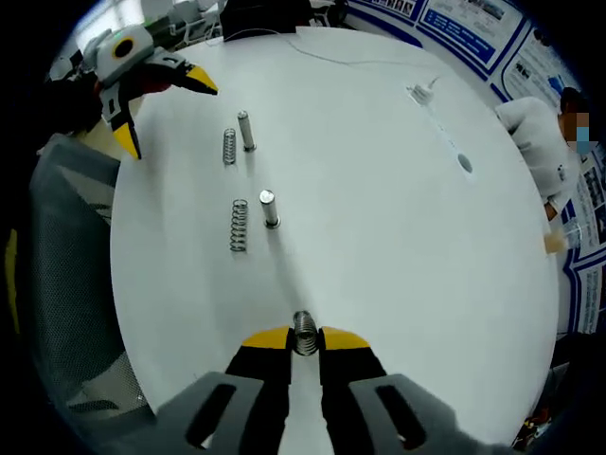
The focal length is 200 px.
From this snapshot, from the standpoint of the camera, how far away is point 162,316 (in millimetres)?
164

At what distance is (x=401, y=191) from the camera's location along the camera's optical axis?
23.0cm

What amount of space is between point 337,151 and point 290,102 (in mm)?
118

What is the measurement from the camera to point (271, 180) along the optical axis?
0.218 meters

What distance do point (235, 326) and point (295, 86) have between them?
1.188 ft

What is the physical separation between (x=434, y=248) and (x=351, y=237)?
0.113m

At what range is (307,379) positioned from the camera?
16.2 centimetres

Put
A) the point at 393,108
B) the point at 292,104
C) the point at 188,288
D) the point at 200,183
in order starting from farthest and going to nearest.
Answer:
the point at 393,108
the point at 292,104
the point at 200,183
the point at 188,288

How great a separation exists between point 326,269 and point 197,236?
5.54 inches

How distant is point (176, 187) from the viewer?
8.12 inches

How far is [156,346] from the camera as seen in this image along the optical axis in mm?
152

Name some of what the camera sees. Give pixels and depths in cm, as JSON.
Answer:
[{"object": "spring", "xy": [303, 332], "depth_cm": 11.3}]

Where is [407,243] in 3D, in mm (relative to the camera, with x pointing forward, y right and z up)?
(212, 118, -10)

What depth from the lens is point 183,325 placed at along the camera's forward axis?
16.5 cm

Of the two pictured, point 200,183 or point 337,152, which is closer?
point 200,183

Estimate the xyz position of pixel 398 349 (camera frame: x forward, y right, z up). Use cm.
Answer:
(17.7, 10.1, -12.6)

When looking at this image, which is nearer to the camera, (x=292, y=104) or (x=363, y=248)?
(x=363, y=248)

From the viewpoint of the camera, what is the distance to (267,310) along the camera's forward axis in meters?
0.179
